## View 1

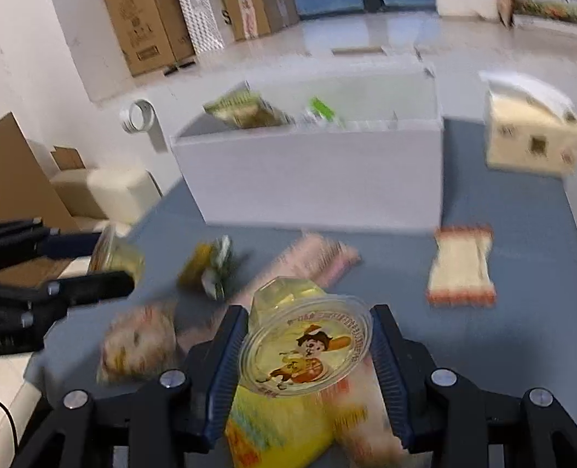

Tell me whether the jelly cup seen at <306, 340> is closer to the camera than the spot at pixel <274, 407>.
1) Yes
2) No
1) Yes
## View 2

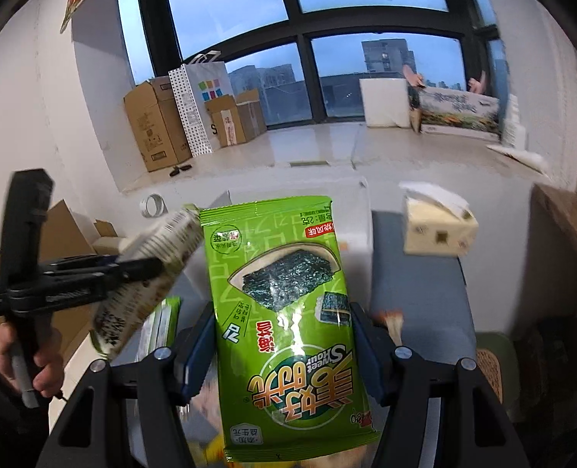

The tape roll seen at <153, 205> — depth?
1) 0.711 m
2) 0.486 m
1) 0.711 m
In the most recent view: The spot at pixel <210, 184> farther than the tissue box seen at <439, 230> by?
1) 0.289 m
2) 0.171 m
1) 0.289 m
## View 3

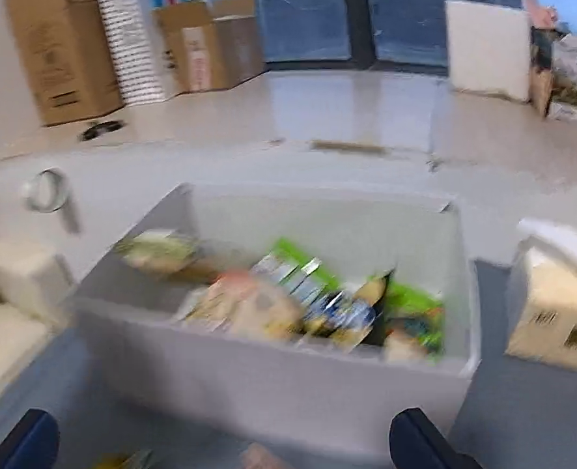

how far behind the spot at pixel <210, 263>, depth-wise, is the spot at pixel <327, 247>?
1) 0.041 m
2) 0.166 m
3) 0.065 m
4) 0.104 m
4) 0.104 m
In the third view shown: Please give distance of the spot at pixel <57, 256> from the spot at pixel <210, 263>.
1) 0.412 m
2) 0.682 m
2) 0.682 m
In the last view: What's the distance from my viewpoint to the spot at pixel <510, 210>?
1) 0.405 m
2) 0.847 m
1) 0.405 m
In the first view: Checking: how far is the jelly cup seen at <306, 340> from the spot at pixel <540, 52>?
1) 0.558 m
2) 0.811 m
1) 0.558 m
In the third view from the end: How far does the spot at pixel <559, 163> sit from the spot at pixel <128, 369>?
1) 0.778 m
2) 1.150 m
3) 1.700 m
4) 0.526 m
4) 0.526 m
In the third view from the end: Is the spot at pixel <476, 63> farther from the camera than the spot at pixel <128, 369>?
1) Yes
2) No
1) Yes
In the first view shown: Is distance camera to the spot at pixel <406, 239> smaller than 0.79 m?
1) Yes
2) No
1) Yes
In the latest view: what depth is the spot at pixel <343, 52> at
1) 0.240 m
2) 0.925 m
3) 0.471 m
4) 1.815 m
2) 0.925 m
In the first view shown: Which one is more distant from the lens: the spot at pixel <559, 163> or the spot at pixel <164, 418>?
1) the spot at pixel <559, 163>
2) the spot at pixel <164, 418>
1) the spot at pixel <559, 163>
